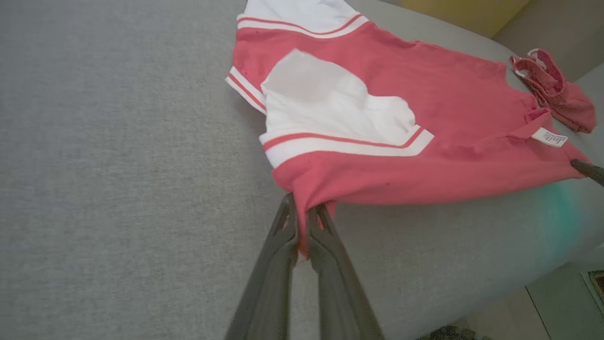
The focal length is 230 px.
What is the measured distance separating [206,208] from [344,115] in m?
0.129

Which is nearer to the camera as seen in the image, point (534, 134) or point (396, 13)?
point (534, 134)

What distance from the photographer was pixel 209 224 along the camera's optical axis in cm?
15.1

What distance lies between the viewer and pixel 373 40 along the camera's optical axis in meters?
0.282

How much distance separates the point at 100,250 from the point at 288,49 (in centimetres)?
21.4

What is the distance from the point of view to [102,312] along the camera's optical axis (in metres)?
0.121

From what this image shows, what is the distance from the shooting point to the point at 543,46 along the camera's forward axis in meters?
0.596

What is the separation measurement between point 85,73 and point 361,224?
240 millimetres

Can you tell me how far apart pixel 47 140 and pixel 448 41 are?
51.9 cm

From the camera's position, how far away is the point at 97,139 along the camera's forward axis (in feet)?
0.482

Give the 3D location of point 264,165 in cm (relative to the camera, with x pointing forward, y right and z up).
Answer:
(17.6, -2.9, 1.1)

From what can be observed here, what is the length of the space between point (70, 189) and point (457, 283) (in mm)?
308

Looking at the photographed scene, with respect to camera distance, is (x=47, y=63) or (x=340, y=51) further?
(x=340, y=51)

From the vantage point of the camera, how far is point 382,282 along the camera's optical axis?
0.182 meters

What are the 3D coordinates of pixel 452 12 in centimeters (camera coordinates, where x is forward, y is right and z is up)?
(58.0, 39.4, 44.1)

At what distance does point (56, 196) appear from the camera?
0.423 feet

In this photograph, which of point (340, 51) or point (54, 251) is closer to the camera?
point (54, 251)

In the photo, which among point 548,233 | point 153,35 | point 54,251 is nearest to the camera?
point 54,251

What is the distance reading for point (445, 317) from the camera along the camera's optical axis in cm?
20.0

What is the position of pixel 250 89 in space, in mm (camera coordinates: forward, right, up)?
(184, -41, 73)

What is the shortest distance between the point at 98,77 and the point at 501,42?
0.990 metres

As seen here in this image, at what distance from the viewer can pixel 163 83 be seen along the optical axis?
0.579 ft

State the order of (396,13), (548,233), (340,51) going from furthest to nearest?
(396,13) > (548,233) > (340,51)
